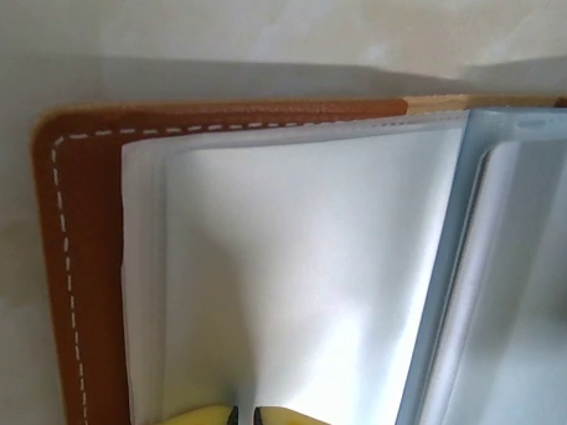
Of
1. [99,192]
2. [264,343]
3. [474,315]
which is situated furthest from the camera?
[474,315]

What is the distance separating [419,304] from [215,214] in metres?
0.053

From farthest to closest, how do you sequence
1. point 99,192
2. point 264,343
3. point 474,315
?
point 474,315 > point 264,343 > point 99,192

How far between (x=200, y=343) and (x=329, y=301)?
2.6 centimetres

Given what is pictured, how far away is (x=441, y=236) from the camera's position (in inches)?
3.95

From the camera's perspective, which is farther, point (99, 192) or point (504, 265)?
point (504, 265)

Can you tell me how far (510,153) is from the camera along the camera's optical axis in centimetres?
9.6

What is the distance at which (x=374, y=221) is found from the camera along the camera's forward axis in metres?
0.090

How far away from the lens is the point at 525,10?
0.099 metres

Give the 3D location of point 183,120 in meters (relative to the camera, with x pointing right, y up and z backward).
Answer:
(-0.014, 0.013, -0.069)

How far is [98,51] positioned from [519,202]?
84 mm

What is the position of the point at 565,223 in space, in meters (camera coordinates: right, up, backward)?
(0.062, -0.003, -0.113)

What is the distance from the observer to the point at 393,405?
0.374 ft

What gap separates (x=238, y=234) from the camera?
0.078 m

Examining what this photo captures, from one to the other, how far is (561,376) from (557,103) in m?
0.075

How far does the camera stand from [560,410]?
143 millimetres

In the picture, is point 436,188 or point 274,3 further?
point 436,188

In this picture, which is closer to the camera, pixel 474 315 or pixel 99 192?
pixel 99 192

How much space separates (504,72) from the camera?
102 mm

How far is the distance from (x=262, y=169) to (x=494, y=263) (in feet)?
0.193

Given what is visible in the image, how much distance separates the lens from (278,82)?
0.077 meters

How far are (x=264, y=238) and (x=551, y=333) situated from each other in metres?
0.088

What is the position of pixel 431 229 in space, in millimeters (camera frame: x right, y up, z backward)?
(29, -4, -98)
